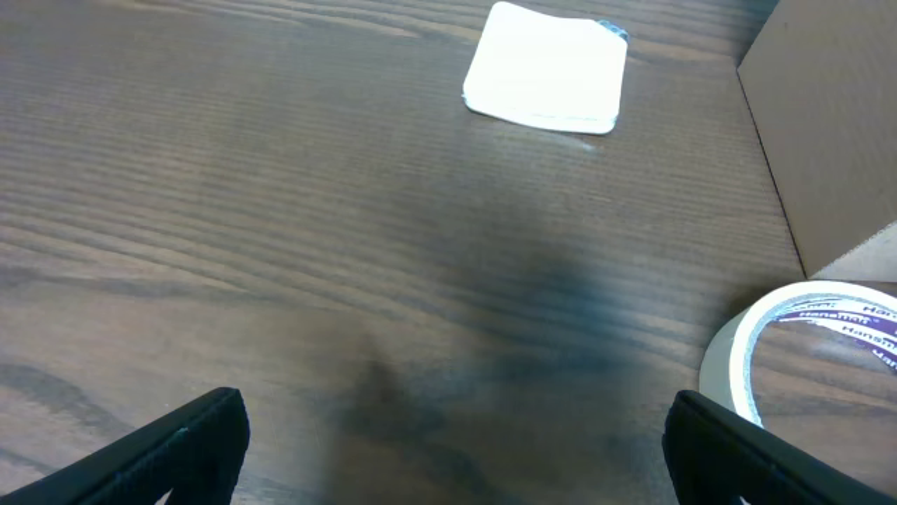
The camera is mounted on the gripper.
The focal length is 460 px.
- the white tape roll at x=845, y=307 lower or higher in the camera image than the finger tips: higher
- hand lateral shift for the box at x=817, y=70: right by 15.7cm
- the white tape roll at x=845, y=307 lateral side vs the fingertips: right
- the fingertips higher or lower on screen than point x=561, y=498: higher
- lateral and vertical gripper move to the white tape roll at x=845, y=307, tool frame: right by 14.9cm; down by 2.1cm
